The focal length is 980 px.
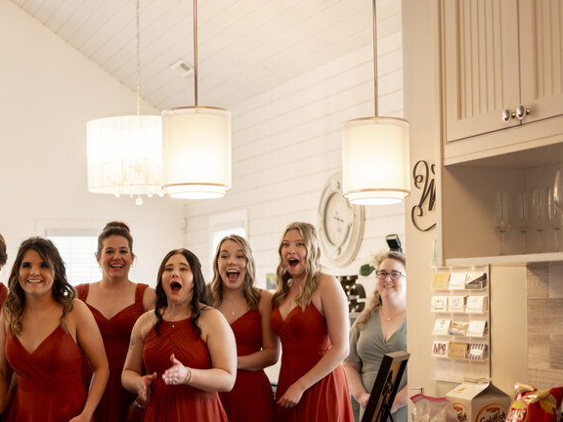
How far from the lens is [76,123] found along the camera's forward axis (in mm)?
9247

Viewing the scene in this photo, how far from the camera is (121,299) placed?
173 inches

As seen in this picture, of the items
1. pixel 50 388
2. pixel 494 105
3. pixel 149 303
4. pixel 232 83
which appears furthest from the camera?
pixel 232 83

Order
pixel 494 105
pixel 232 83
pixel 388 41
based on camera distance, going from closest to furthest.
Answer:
pixel 494 105
pixel 388 41
pixel 232 83

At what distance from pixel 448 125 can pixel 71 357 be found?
1.66 m

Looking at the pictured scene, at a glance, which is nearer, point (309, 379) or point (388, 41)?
point (309, 379)

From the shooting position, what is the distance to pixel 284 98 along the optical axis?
7721 mm

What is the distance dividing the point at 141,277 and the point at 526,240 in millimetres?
6774

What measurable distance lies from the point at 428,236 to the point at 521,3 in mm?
1123

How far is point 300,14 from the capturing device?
6775mm

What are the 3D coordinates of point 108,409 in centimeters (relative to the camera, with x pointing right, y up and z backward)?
(-75, -86, -418)

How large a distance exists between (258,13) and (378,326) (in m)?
2.82

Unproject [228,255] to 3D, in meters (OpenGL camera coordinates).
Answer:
(-0.24, -0.20, -4.40)

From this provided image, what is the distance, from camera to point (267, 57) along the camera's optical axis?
7.52 m

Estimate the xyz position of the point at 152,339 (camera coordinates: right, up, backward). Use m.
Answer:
(-0.50, -0.50, -3.77)

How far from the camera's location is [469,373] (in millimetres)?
3416

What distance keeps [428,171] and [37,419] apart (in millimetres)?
1722

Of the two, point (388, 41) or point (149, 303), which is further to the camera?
point (388, 41)

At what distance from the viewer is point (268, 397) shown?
434 centimetres

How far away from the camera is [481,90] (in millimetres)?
2923

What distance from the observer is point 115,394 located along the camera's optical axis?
419 cm

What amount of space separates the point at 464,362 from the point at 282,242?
129 cm

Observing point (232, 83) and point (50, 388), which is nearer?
point (50, 388)
